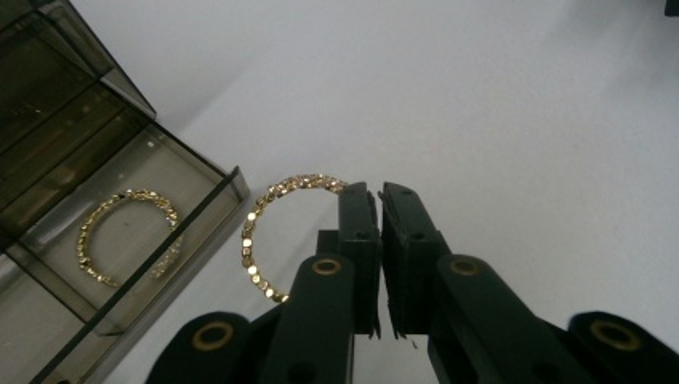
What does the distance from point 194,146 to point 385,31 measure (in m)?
0.132

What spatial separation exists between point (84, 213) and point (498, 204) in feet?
0.654

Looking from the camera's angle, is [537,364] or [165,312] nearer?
[537,364]

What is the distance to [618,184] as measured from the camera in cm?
18.2

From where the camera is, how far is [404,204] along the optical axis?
3.52 inches

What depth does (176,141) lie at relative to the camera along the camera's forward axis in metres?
0.172

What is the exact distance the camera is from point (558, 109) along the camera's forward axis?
19.8 cm

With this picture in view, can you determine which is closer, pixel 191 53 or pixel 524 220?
pixel 524 220

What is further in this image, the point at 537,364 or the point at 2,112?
the point at 2,112

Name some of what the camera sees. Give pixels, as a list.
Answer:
- gold bracelet (263, 231)

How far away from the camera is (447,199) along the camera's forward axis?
174 mm

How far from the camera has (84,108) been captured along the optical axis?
0.145 meters

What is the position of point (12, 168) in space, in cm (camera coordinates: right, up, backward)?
(-12.8, 0.9, -13.5)

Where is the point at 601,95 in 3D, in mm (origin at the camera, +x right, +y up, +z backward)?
(154, 57, -204)

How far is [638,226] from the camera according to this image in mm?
174

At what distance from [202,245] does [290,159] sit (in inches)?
2.31

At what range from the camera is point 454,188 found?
0.176 meters

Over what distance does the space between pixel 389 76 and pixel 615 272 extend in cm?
15.2
